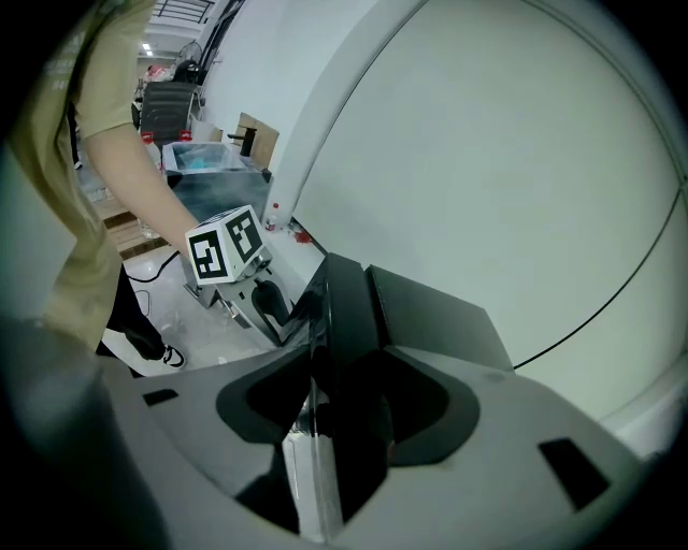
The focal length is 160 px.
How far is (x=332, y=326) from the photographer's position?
10.3 centimetres

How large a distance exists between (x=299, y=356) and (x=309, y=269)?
1.000 metres

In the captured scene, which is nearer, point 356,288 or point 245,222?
point 356,288

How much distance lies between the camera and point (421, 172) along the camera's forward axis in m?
0.616

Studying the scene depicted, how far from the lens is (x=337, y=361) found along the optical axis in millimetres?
93

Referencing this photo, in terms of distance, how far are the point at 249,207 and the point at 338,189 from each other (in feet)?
2.538

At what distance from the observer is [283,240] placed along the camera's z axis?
1094 millimetres

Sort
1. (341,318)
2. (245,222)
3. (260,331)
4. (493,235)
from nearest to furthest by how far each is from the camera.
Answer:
(341,318)
(245,222)
(260,331)
(493,235)

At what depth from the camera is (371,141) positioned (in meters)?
0.675

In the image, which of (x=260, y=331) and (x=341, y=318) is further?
(x=260, y=331)

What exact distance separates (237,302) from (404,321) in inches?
7.81

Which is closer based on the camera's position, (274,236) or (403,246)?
(403,246)

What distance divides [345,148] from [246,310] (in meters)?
0.905

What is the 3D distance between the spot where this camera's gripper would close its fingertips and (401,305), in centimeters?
6.8

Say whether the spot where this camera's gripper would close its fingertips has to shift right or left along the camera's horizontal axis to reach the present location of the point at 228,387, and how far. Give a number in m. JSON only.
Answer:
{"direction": "left", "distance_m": 0.044}

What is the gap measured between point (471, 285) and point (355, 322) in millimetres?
789

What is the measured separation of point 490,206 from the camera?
0.511m

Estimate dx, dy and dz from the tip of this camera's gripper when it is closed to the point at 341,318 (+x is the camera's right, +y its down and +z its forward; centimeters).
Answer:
(0.3, -1.9, 0.1)

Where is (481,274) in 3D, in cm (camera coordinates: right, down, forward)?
(60.3, 2.7, 61.3)

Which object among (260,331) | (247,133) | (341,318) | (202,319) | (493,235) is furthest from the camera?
(202,319)

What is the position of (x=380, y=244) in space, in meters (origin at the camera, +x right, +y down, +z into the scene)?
(0.174, -0.128, 0.846)

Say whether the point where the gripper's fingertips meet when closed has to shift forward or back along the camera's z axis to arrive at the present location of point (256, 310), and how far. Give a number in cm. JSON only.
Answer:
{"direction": "forward", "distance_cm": 10.0}

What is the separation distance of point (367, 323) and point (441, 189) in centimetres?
72.8

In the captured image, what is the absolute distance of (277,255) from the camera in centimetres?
102.6

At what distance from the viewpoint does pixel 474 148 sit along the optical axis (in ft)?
1.518

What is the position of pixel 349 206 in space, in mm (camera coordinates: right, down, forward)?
(15, -341, 865)

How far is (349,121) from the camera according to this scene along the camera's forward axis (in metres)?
0.686
